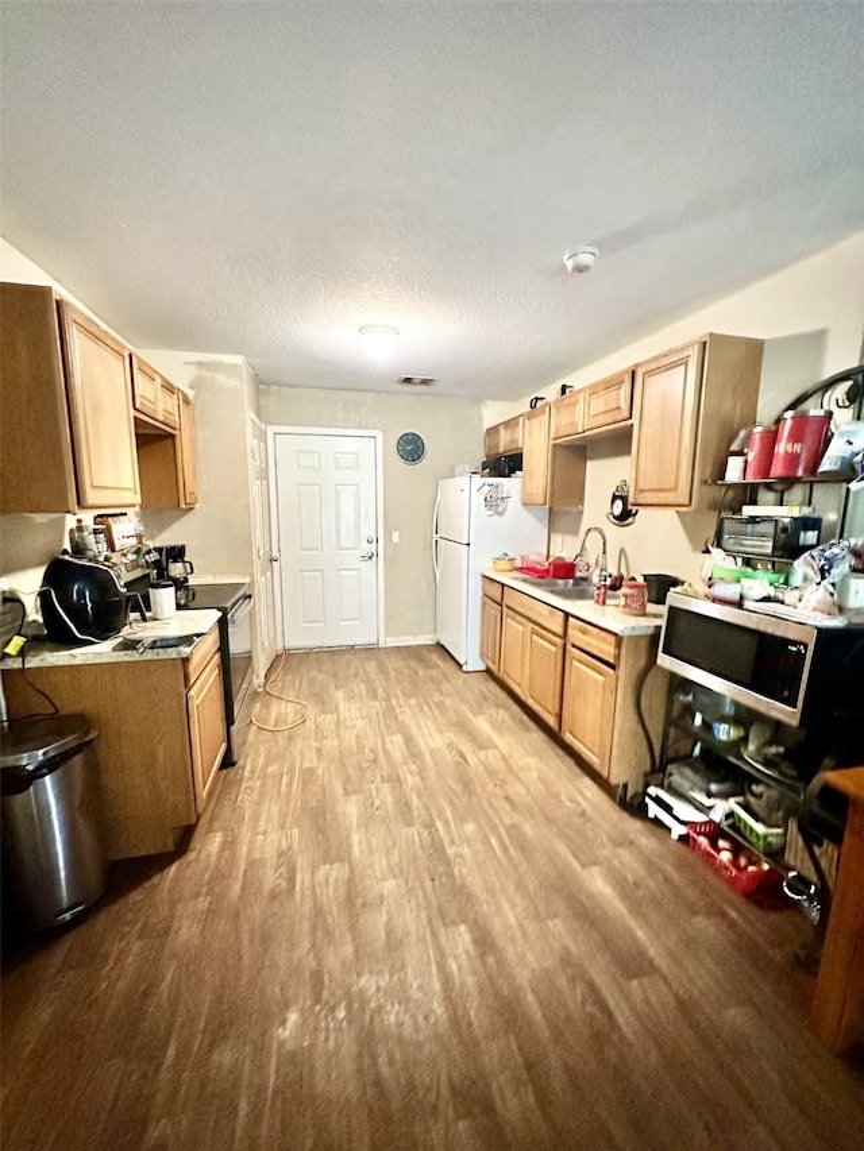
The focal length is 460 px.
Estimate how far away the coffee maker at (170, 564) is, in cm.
287.5
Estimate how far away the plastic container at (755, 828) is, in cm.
178.3
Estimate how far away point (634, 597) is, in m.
2.303
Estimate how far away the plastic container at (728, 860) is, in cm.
182.9
